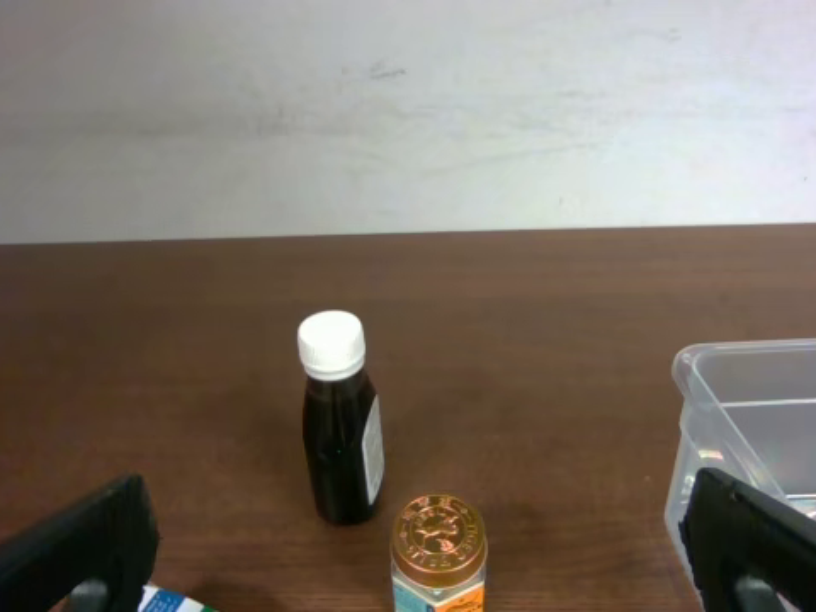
**What's the dark bottle's width (cm)? Roughly is fine.**
4 cm wide.

